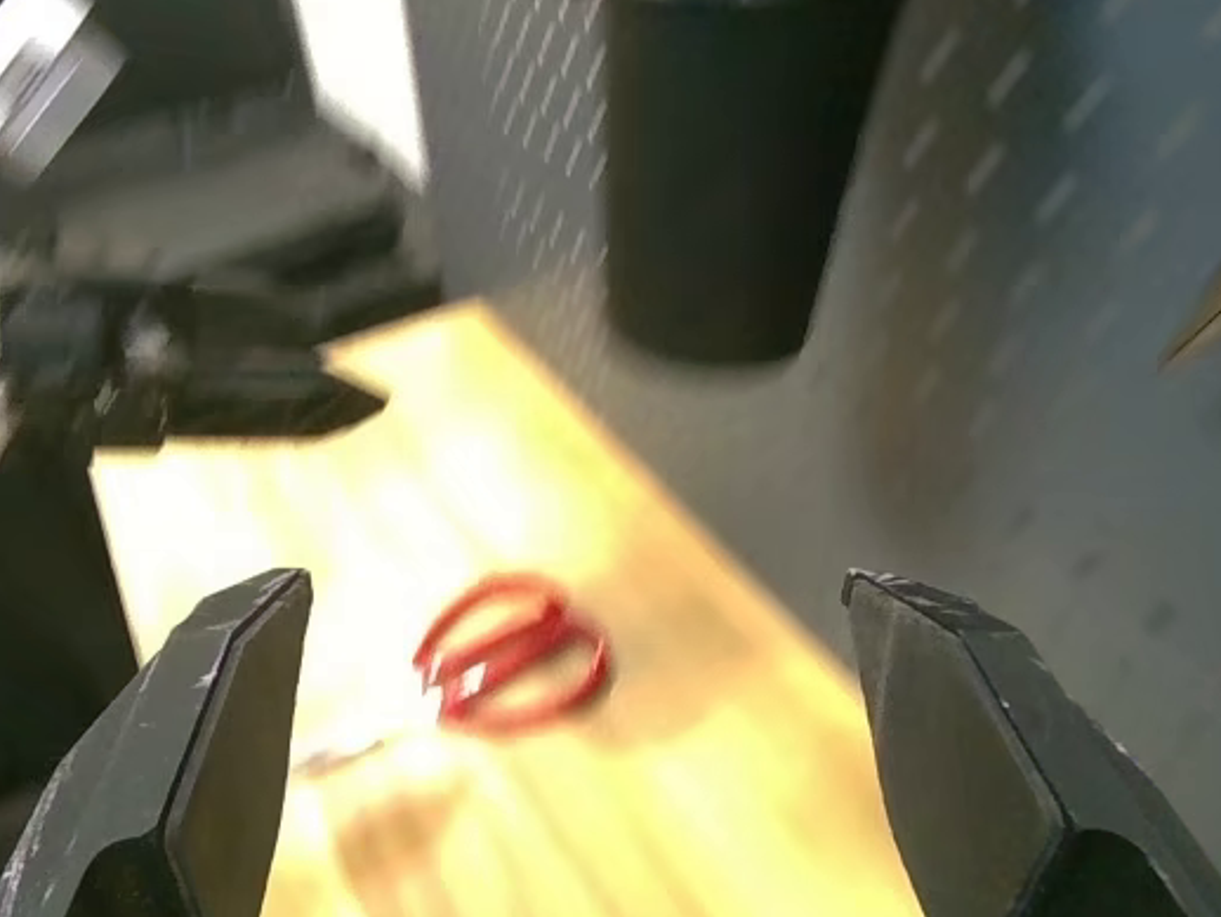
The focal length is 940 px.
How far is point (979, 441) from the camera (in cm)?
30.5
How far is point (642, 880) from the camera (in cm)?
36.5
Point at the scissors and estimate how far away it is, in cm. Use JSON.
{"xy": [465, 673], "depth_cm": 44.8}
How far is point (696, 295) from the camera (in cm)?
24.4
